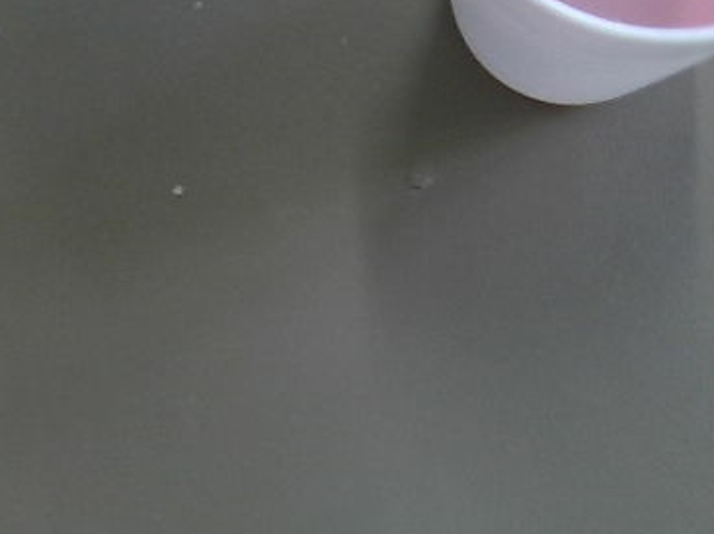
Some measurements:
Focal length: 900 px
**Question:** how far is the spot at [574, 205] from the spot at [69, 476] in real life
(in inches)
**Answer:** Roughly 5.5in

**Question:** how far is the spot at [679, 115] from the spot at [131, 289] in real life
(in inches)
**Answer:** Roughly 5.4in

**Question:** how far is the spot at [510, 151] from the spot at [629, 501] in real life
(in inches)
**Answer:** Roughly 3.4in

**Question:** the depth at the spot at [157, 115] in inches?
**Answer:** Roughly 8.7in

